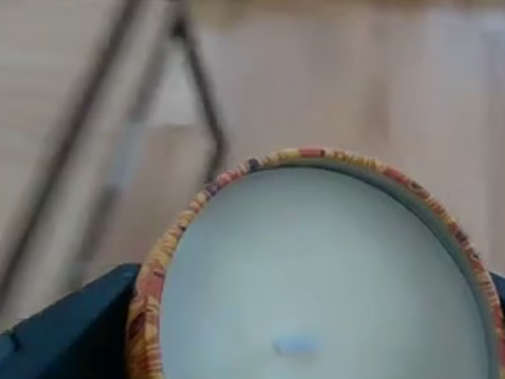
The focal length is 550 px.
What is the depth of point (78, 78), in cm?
28.8
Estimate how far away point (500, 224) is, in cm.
37.6
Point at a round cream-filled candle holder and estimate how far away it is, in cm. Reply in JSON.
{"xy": [320, 352], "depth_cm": 7.7}
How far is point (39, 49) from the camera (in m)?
0.304
